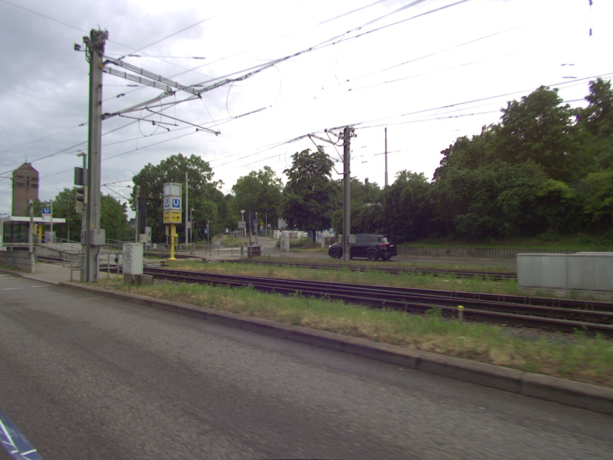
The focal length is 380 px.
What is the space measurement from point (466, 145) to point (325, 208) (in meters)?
16.9

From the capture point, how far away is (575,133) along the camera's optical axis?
32.4 metres

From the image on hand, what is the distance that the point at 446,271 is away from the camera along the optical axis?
17.3 m

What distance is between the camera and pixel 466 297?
32.3 feet

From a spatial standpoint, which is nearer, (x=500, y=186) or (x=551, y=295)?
(x=551, y=295)

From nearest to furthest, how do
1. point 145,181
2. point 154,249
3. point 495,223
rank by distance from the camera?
1. point 495,223
2. point 154,249
3. point 145,181

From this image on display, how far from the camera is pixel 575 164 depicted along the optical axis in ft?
102

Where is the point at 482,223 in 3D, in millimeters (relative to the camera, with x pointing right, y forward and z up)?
(12380, 26979, 448)

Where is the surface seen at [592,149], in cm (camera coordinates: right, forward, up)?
(2523, 3411, 689)

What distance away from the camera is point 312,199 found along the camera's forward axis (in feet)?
148

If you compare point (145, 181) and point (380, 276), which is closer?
point (380, 276)

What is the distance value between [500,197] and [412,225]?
7.21 metres

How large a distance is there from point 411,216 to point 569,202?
33.8 feet

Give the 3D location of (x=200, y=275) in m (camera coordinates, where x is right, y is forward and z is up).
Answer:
(-4.35, 15.63, -1.83)

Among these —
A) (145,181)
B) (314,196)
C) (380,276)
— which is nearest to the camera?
(380,276)

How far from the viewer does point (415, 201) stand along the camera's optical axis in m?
29.5

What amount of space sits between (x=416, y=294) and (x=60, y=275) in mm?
13989

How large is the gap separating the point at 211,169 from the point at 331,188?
30745mm

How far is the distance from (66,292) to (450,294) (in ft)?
33.8

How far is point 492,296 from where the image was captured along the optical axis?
31.0 ft

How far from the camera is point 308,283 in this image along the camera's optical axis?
499 inches

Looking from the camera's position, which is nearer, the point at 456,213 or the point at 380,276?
the point at 380,276

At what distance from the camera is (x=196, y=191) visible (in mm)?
68684
